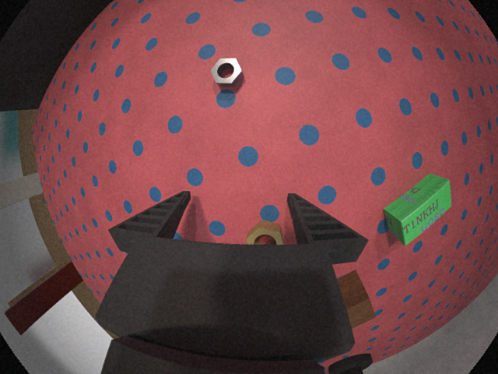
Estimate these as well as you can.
Give the horizontal offset in the image from the fingertips to the nut at column 226, row 65.
Left 0.9 cm.
Left or right of the claw is the cube at column 355, row 299?
A: left B: right
B
Quick check: fingertips to the surface at column 260, row 173, along the approach axis, how far?
0.9 cm.
How deep is the nut at column 226, row 65 relative to the fingertips, in the gripper's pointing direction?
A: 2.8 cm B: 1.5 cm C: 5.1 cm D: 0.8 cm
A
How far apart are the jaw tips and the nut at column 265, row 229?
A: 0.5 cm B: 1.7 cm C: 1.0 cm D: 3.1 cm
D
need to line up on the surface at column 226, row 75, how much each way
A: left 1.0 cm and up 8.4 cm B: left 1.0 cm and down 8.4 cm
A
Is the box at column 419, row 208 on the left or right of the gripper as seen in the photo?
A: right B: left
A
Is the surface at column 271, row 82 beyond where the jaws end up after a 1 cm advance along their pointing direction?
A: Yes B: No
A
